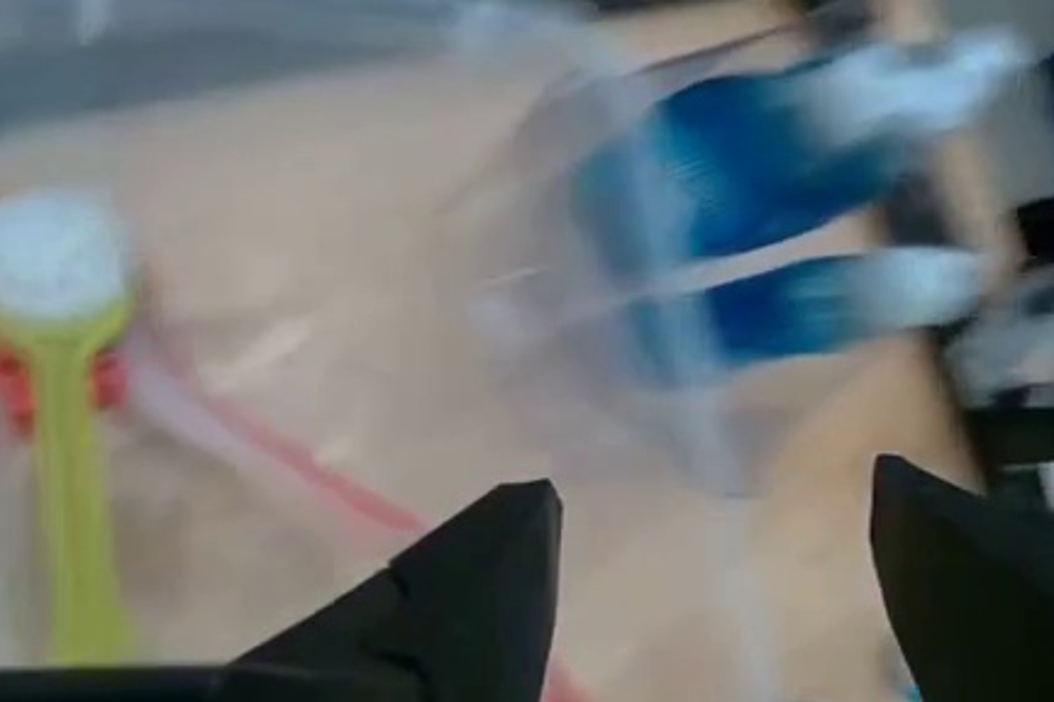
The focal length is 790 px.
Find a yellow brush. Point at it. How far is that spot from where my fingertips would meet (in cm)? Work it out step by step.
Where the fingertips would meet: at (706, 490), depth ≈ 11.0 cm
Yellow brush: at (45, 244), depth ≈ 25.4 cm
Forward = object depth - fingertip depth = 25.4 - 11.0 = 14.4 cm
Right of the fingertips ≈ -20.1 cm
Down from the fingertips ≈ -5.4 cm
Straight-line distance = sqrt(forward^2 + right^2 + down^2) = sqrt(14.4^2 + (-20.1)^2 + (-5.4)^2) = 25.3 cm
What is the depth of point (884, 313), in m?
0.30
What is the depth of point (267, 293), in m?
0.29
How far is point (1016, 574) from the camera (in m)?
0.07
